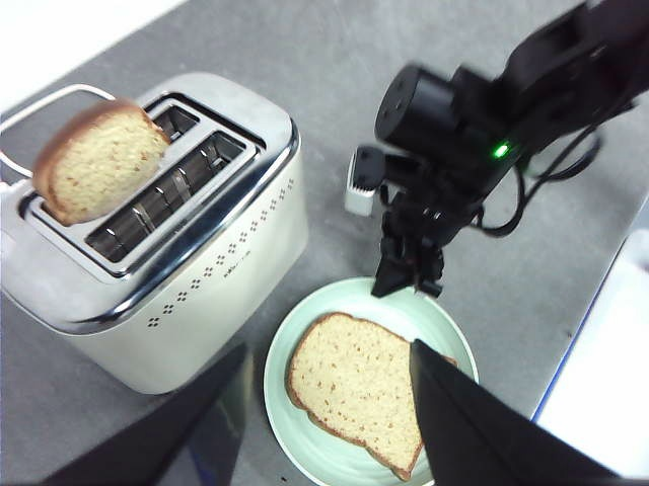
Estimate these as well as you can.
Looking at this frame, how far are the fingertips from the toaster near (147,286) (centimetres)? Round it. Number only. 23
Determine the lateral and vertical displacement of the end effector required to align it with the plate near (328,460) in the end effector's frame. Measure in centimetres. Round it. Number only. Count right and up as positive. 0, -26
How far off is the plate from whoever took this picture (centimetres)? Round it. Number only. 42
For the tool to point directly at the bread near (104,154), does it move up or down in the camera picture? up
With 20 cm more along my pointing direction, would I still be short of the bread near (104,154)? Reply YES or NO. YES.
Before grasping the bread near (104,154), should you move the gripper right? Reply YES or NO. NO.
